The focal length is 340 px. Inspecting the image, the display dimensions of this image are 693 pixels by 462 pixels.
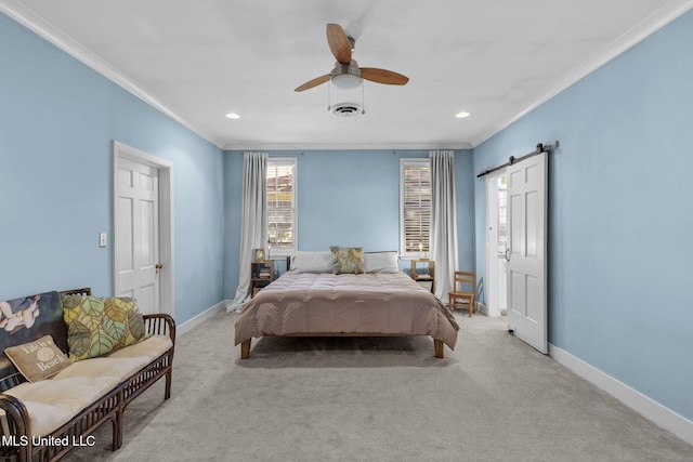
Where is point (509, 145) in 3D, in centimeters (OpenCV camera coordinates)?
(213, -112, 442)

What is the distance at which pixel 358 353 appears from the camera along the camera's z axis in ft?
11.6

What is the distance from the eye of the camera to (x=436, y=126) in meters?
4.73

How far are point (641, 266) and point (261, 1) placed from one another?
124 inches

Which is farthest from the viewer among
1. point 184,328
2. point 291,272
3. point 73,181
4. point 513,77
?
point 291,272

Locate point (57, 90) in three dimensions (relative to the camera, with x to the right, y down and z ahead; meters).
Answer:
(-2.11, -1.03, 2.47)

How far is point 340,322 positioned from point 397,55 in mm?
2513

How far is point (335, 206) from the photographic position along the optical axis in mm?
5754

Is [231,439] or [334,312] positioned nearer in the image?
[231,439]

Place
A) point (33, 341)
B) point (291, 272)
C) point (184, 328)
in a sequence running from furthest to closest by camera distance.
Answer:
point (291, 272) > point (184, 328) > point (33, 341)

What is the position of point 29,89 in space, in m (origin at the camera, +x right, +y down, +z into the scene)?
(-2.12, -0.95, 2.26)

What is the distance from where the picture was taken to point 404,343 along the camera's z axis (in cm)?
381

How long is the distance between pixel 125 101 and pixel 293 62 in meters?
1.70

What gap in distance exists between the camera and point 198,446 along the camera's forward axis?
2.04 m

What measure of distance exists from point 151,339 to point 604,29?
4016 millimetres

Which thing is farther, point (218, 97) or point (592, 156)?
point (218, 97)

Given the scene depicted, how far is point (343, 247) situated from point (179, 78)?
3.31 m

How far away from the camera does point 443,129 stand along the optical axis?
489 centimetres

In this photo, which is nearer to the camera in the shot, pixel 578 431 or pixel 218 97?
pixel 578 431

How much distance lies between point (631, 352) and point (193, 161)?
16.8ft

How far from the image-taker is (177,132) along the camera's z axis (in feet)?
13.8

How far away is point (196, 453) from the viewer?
1.97 meters

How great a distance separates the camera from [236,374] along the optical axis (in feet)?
10.0
